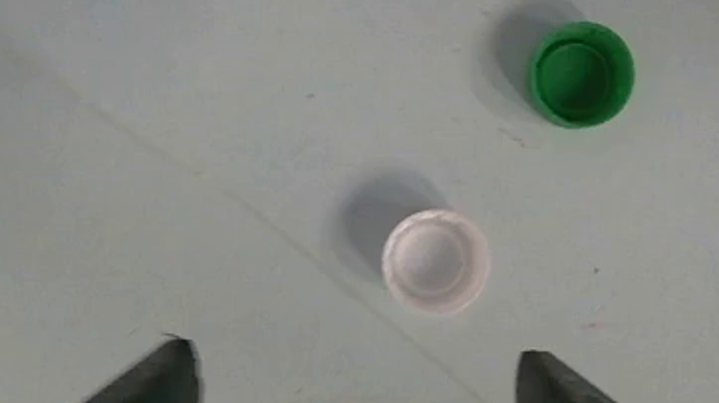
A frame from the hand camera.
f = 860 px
The width of the green cap at pixel x=582, y=72 is 1.2 in.
The green cap at pixel x=582, y=72 lies at a distance from the white cap at pixel x=435, y=257 of about 2.8 in.
Width-wise, the white cap at pixel x=435, y=257 comes in at 1.3 in.
